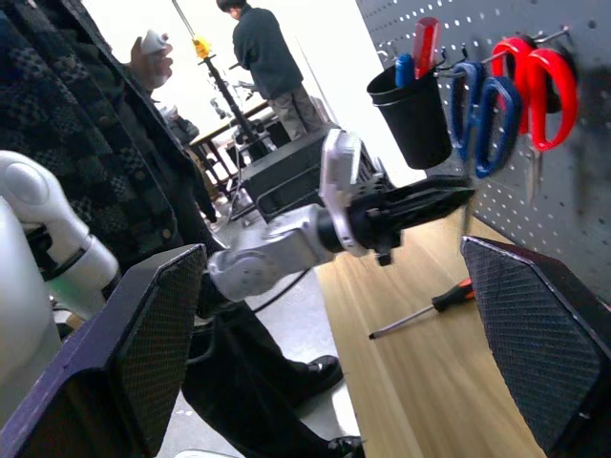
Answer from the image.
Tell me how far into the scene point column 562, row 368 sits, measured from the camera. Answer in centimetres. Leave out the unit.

6.5

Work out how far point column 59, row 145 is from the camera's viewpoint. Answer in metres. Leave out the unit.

0.542

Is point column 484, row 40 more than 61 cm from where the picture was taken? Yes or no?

no

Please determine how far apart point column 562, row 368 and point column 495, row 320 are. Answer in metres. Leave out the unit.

0.024

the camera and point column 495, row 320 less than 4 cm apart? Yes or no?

no

